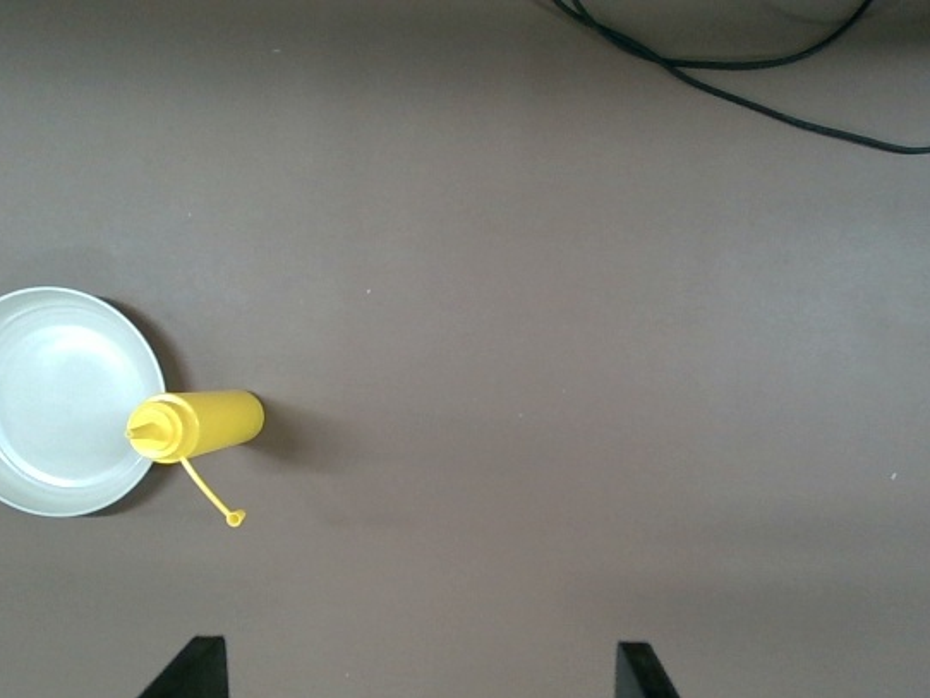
Q1. how much do i slide the jaws over and up or down so they're lined up on the yellow squeeze bottle
Answer in centimetres. A rough figure will do.
A1. left by 18, up by 2

Q2. Is the yellow squeeze bottle beyond where the jaws end up after a 42 cm advance along their pointing direction? Yes or no?
A2. no

